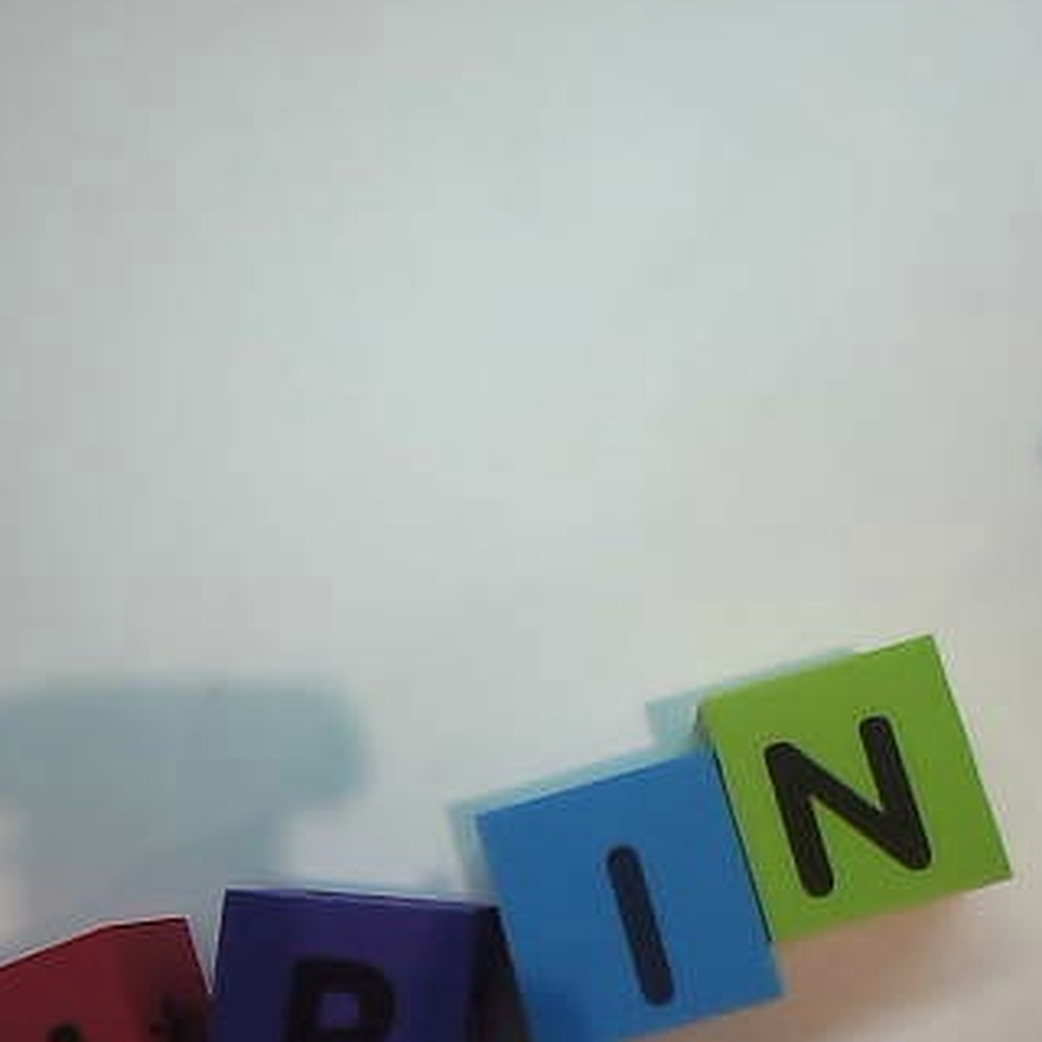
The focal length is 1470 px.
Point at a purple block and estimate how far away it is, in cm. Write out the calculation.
Position in the image: (350, 998)
Edge pixels: (214, 1013), (479, 1041)
Apparent size = √((479 - 214)² + (1041 - 1013)²) = 266 px
Physical size ≈ 5.2 cm
Distance = focal length × physical size / apparent size = 1470 × 5.2 / 266 = 28.7 cm
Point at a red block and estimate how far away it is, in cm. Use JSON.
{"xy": [79, 1033], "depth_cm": 27.2}
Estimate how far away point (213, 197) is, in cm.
38.1
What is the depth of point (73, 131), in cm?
38.8
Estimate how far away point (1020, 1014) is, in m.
0.328
